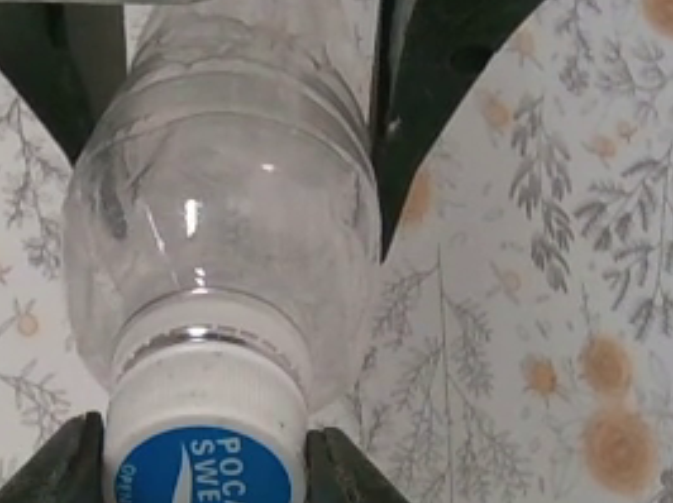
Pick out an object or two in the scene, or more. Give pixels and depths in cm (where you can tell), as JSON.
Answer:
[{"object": "clear bottle", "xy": [218, 236]}, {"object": "blue cap", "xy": [206, 484], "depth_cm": 13.3}]

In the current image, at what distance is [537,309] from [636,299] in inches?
2.33

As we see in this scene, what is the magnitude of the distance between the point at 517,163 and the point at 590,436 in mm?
143

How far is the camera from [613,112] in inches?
22.16

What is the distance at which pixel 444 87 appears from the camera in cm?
19.6

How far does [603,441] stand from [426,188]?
0.151 m

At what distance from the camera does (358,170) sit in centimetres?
19.2

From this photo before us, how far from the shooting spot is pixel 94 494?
12.7cm

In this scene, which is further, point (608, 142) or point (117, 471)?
point (608, 142)

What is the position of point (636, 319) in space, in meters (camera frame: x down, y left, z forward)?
(0.036, -0.151, 0.528)

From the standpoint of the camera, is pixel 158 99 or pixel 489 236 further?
pixel 489 236

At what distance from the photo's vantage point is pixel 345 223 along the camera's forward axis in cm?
18.0

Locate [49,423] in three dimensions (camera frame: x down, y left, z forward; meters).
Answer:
(0.072, 0.120, 0.402)

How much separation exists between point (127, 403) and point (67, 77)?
0.089 metres

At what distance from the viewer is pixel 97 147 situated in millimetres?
178

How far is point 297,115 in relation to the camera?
18.5cm

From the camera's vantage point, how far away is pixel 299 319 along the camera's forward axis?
0.165 m

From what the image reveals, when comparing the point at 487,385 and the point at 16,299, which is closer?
the point at 16,299
